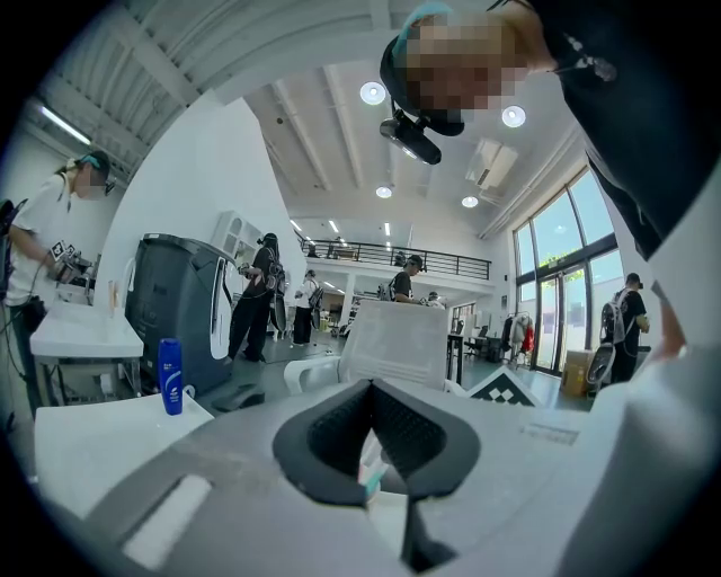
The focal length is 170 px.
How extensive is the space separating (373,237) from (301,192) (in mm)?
3785

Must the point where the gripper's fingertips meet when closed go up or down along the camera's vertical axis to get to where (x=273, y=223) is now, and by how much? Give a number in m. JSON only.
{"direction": "up", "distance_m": 1.380}

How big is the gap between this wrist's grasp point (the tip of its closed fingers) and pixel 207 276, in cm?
129.5

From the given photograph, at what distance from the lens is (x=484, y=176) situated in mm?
3133

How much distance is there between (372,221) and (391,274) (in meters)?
2.15

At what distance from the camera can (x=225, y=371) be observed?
1.05m

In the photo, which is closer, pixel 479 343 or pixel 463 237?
pixel 479 343

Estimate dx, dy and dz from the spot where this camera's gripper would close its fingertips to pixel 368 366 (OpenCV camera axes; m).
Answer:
(0.008, 0.280, 0.610)

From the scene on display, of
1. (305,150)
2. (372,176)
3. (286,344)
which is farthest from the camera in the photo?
(372,176)

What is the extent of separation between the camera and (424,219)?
5.65 meters

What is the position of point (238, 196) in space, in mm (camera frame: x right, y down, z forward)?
(-1905, -1437, 1997)

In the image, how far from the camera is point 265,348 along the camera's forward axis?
2.29 metres

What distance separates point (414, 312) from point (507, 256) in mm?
5661

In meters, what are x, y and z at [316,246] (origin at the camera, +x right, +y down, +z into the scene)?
(-1.970, -1.842, 6.507)

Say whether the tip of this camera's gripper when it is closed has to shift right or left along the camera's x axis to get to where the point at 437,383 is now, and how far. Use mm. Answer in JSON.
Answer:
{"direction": "right", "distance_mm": 276}

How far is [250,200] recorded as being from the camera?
2252 millimetres

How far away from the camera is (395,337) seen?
2.464 feet

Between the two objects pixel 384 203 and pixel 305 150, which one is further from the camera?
pixel 384 203

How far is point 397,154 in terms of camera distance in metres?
4.28

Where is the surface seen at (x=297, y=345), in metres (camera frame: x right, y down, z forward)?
(-1.282, 1.016, 3.030)

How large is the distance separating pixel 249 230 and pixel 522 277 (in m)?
6.59

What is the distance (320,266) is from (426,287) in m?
3.86

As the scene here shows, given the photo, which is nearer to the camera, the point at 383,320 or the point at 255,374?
the point at 383,320

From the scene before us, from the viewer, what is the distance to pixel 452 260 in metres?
5.49

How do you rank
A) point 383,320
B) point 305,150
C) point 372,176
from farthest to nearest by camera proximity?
point 372,176 > point 305,150 > point 383,320

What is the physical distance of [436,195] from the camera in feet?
17.69

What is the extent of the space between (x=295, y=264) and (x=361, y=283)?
277.1 cm
